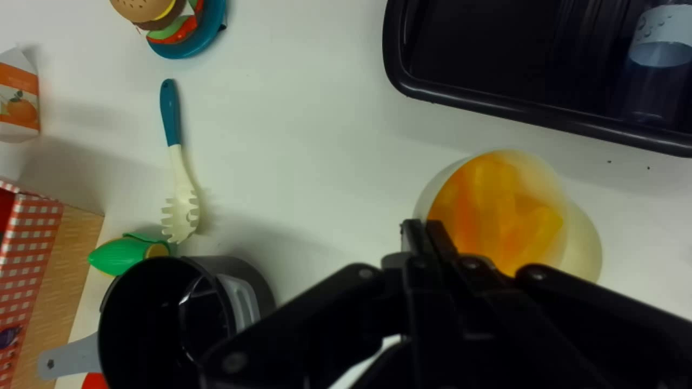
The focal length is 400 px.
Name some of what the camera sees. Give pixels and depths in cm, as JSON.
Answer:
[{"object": "black tray", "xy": [514, 108], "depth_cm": 27.5}, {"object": "empty bowl", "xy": [585, 242], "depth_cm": 24.3}]

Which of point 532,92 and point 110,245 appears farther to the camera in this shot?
point 110,245

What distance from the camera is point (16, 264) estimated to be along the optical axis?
0.317 meters

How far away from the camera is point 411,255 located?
0.450 feet

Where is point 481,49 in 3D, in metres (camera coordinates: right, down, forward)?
(0.107, -0.117, 0.318)

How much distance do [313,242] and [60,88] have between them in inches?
13.80

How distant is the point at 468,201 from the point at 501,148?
0.127 metres

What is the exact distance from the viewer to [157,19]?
357 mm

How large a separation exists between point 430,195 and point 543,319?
113 mm

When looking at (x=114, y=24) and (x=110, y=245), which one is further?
(x=114, y=24)

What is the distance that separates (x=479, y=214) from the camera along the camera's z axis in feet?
0.649

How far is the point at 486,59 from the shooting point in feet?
1.035

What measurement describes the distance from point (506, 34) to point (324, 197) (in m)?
0.195

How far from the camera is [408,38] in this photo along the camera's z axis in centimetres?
31.7

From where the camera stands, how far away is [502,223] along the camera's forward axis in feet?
0.653

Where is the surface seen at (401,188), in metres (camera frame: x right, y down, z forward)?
(0.044, -0.005, 0.321)

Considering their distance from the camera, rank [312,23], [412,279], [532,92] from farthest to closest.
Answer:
[312,23] → [532,92] → [412,279]

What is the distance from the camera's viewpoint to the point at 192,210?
0.355m
